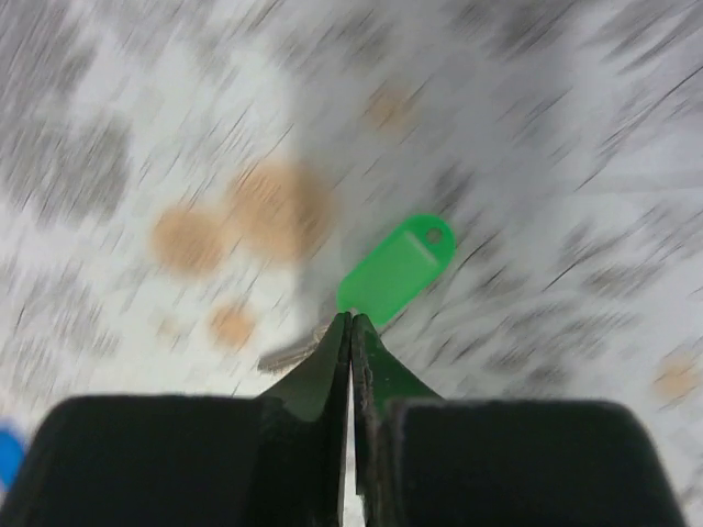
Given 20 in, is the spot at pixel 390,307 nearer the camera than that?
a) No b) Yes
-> b)
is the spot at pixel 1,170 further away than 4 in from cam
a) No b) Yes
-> b)
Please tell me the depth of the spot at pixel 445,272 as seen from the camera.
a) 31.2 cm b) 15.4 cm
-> b)
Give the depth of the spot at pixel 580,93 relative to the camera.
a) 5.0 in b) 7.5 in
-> a)
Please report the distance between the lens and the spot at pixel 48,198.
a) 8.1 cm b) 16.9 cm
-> b)
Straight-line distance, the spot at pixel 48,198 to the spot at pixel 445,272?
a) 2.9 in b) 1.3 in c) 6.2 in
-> c)
